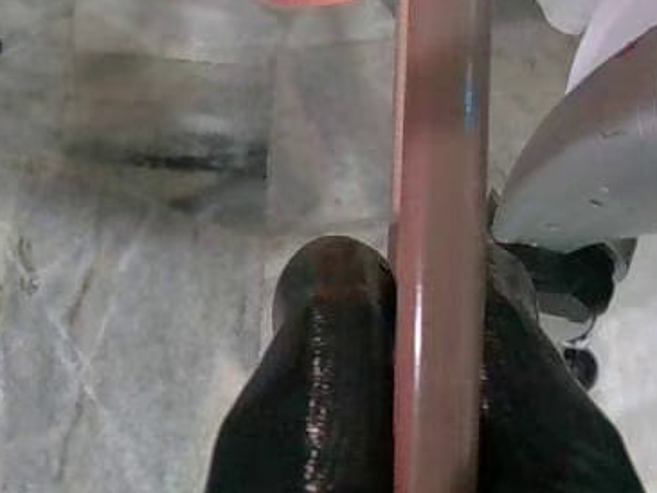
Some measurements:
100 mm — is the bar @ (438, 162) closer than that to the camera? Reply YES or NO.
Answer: YES.
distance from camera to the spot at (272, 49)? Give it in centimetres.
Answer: 91.4 cm.
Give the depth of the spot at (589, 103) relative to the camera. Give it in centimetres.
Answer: 33.8 cm.
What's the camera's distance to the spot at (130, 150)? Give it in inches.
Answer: 34.7 in.
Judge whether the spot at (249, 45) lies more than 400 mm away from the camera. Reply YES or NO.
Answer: YES.
